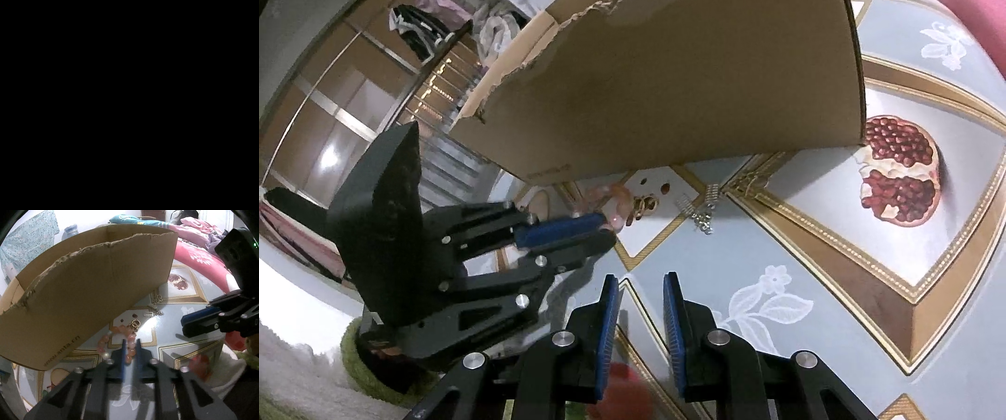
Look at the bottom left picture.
What distance separates the patterned mat located at (170, 332) from the camera in cm? Digits only.
14.3

Which has the larger distance to the camera, the cardboard box located at (90, 287) or the small silver charm located at (149, 314)?
small silver charm

How far is the cardboard box located at (90, 287) from the patterned mat located at (170, 332) in cm? Digits only.
12.4

